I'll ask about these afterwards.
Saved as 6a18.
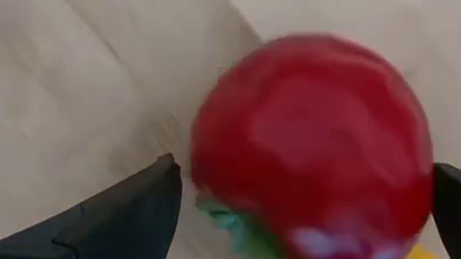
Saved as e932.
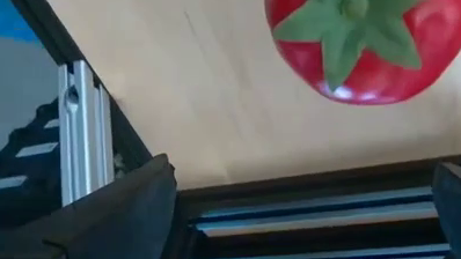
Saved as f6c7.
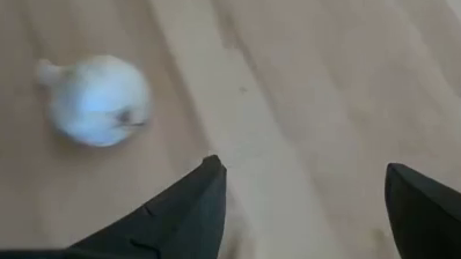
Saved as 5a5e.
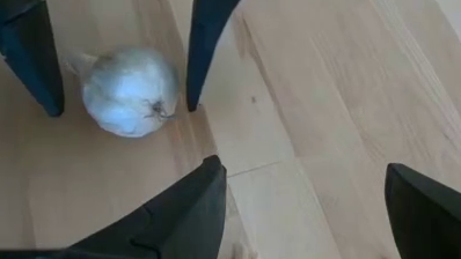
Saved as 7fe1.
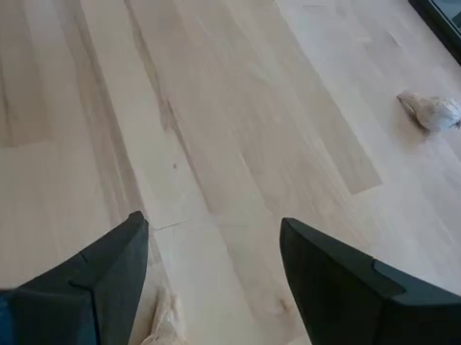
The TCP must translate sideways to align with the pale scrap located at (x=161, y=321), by 3 centimeters to the left.
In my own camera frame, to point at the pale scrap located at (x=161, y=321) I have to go down.
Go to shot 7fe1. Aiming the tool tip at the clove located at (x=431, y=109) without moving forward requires 26 centimeters to the right and 0 centimeters up.
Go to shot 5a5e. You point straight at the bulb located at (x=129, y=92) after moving 8 centimeters to the left and 0 centimeters up.
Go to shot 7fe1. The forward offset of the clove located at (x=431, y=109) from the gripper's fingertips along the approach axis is 25 centimeters.
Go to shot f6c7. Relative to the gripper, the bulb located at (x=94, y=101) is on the left.
